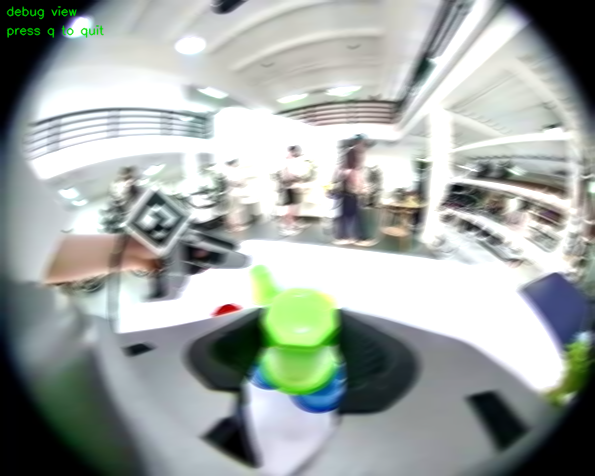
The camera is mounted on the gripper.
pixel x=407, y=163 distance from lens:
4.3 metres
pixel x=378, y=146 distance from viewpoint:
4.3 metres
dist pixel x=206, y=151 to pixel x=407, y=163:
7.1 metres
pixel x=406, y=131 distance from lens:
2.7 metres
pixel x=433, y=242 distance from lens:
2.0 metres
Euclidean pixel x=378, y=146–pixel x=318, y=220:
4.0 metres
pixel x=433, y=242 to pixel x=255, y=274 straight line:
3.0 metres
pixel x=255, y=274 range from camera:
0.3 metres
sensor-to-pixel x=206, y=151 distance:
3.6 metres
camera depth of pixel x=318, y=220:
3.5 metres
